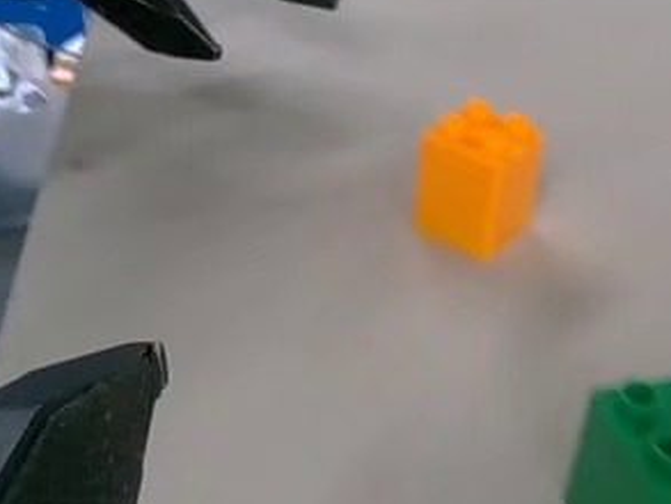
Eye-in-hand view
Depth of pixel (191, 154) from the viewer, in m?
about 0.362 m
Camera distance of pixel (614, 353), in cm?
about 27.0 cm
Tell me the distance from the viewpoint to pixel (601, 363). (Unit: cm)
about 26.6 cm
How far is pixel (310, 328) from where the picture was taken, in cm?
about 27.8 cm
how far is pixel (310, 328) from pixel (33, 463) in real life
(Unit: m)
about 0.207 m
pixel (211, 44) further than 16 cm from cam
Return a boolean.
true
